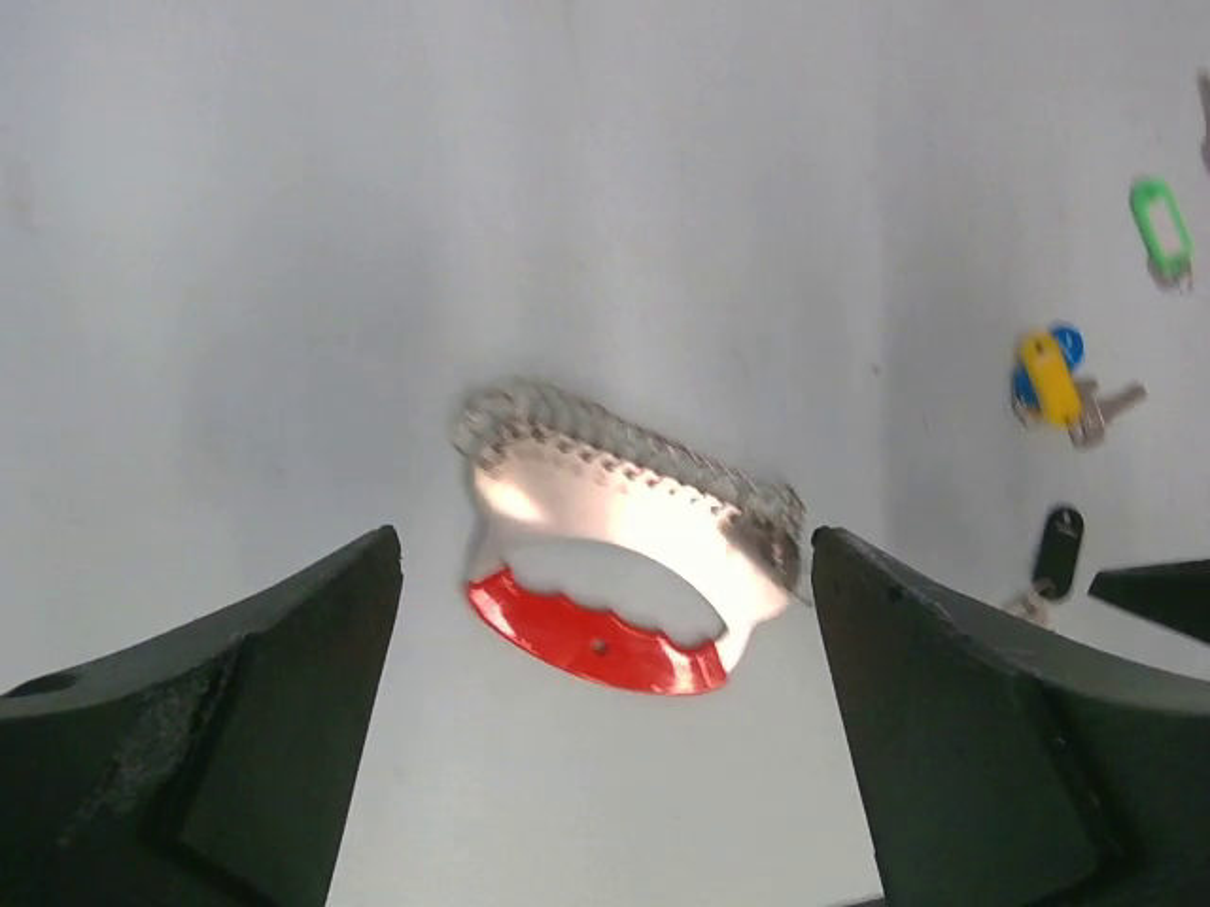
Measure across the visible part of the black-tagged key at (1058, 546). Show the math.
True span ≈ 4.8 cm
Edges: (1048, 600), (1067, 505)
Apparent span = √((1067 - 1048)² + (600 - 505)²) = 97 px
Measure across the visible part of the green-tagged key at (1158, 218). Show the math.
True span ≈ 5.8 cm
Edges: (1144, 177), (1181, 283)
Apparent span = √((1181 - 1144)² + (283 - 177)²) = 112 px
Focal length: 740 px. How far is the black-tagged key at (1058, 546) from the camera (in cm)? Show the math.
Distance from the camera = focal length × true span / apparent span = 740 × 4.8 / 97 = 36.6 cm
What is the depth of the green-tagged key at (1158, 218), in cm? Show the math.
Distance from the camera = focal length × true span / apparent span = 740 × 5.8 / 112 = 38.3 cm
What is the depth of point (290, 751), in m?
0.100
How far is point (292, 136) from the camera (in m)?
0.266
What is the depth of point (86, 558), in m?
0.251
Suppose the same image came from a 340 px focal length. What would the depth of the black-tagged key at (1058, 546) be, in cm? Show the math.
Distance from the camera = focal length × true span / apparent span = 340 × 4.8 / 97 = 16.8 cm
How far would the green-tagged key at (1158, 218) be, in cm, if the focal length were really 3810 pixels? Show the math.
Distance from the camera = focal length × true span / apparent span = 3810 × 5.8 / 112 = 197.3 cm
